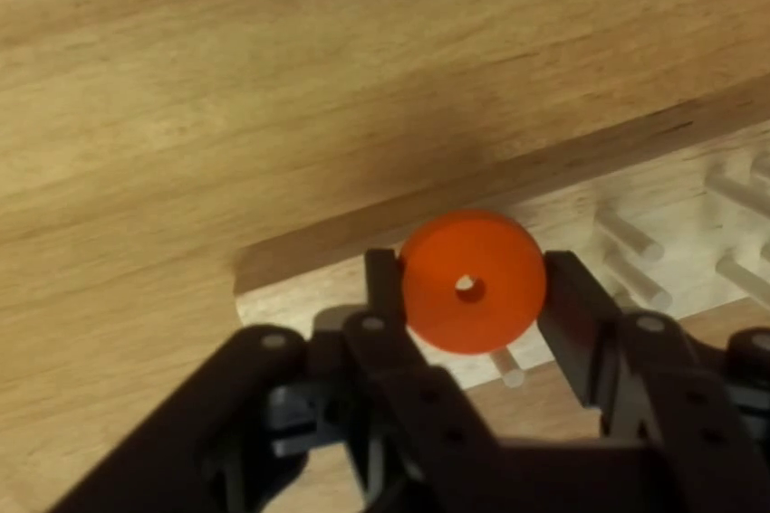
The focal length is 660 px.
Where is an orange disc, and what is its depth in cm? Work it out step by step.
Pixel: (473, 251)
Edge pixels: (449, 353), (492, 212)
Span in the image = √((492 - 449)² + (353 - 212)²) = 147 px
True span ≈ 3.5 cm
Distance = focal length × true span / span in the image = 660 × 3.5 / 147 = 15.7 cm
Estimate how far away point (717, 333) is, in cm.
21.9
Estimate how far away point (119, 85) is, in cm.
17.4
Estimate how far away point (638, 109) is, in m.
0.190
